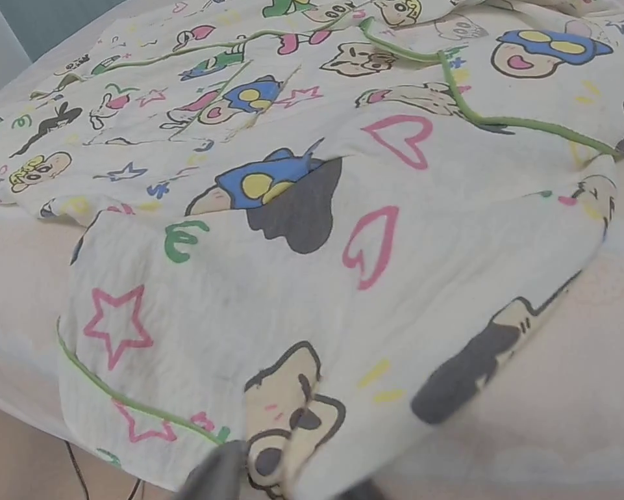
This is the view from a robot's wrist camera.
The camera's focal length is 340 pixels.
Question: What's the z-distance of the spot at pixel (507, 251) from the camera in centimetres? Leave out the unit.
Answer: 9.1

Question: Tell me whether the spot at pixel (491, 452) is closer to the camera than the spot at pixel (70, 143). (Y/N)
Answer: Y.

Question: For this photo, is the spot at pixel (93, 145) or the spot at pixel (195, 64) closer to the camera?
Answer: spot at pixel (93, 145)

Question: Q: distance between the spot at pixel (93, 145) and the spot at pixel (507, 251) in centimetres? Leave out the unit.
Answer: 21.1

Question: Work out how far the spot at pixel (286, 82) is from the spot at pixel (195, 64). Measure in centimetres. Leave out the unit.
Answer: 10.0

